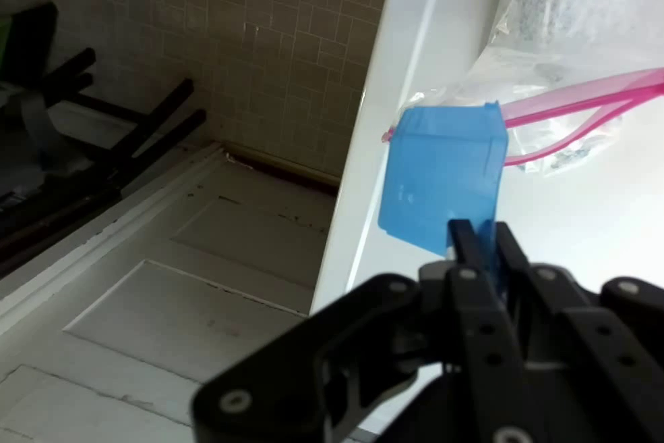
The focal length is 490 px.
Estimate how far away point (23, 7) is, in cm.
147.1
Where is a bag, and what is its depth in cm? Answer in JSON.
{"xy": [578, 23], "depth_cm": 37.1}
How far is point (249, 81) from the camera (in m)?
1.466
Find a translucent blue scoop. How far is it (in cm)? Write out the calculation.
Position in the image: (443, 169)
Edge pixels: (431, 252), (454, 106)
Size in pixels = √((454 − 431)² + (252 − 106)²) = 148 px
Real size ≈ 5.2 cm
Depth = focal length × real size / size in pixels = 490 × 5.2 / 148 = 17.2 cm
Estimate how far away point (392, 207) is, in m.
0.179
